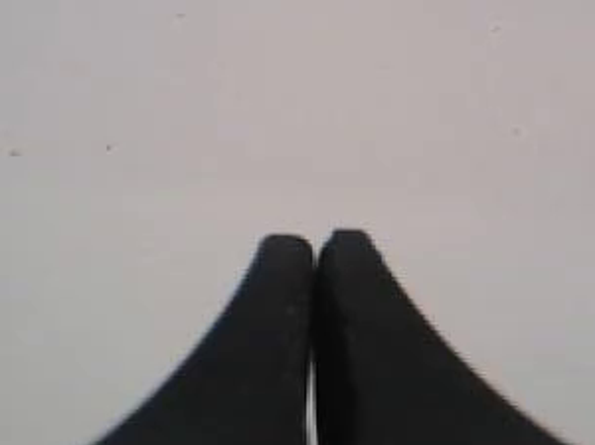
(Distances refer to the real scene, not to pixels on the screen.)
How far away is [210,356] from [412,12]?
523 millimetres

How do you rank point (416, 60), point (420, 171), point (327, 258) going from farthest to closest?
point (416, 60) > point (420, 171) > point (327, 258)

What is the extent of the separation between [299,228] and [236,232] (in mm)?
28

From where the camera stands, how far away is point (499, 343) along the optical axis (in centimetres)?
38.2

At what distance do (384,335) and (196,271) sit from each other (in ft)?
1.04

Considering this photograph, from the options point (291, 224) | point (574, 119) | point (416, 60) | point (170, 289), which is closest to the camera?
point (170, 289)

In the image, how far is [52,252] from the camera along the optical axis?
1.342 ft

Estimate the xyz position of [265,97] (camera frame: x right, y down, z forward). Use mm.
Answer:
(-17, -65, 505)

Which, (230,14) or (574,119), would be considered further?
(230,14)

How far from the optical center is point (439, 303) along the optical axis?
396 mm

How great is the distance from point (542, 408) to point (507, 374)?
0.058ft

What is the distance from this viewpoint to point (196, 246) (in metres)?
0.42

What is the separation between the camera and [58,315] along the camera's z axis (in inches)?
15.07

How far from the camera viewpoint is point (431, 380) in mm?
84

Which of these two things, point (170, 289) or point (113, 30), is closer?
point (170, 289)

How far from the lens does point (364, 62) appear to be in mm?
537

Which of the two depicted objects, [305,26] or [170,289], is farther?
[305,26]

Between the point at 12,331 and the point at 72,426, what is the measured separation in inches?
2.03

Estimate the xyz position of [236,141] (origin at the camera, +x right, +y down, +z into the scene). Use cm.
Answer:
(-3.0, -3.9, 47.5)

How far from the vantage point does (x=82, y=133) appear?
18.65 inches

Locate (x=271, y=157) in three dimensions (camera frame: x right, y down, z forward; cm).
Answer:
(-1.2, -3.1, 46.5)

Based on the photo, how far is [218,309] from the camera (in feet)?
1.27

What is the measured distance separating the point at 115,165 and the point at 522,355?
0.20 m
